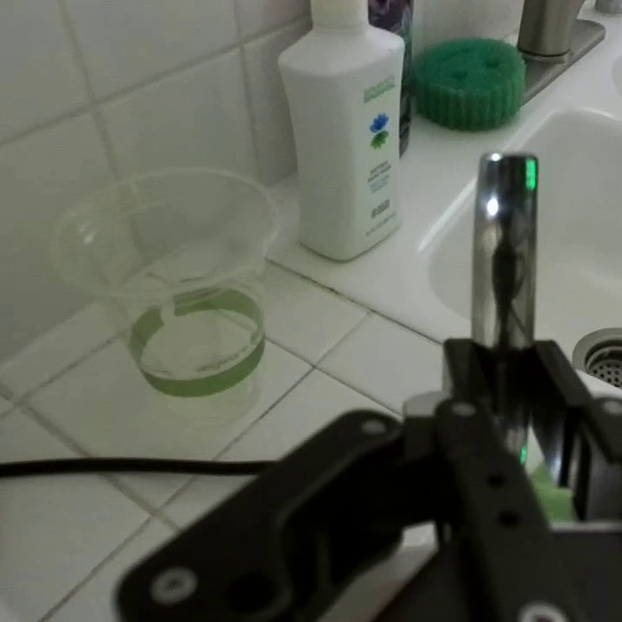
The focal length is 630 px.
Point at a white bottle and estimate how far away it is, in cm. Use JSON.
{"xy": [342, 63], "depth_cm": 34.4}
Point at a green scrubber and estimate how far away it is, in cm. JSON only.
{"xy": [469, 70], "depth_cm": 56.0}
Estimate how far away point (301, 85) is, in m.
0.351
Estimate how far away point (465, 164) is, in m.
0.531
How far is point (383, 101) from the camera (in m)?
0.375
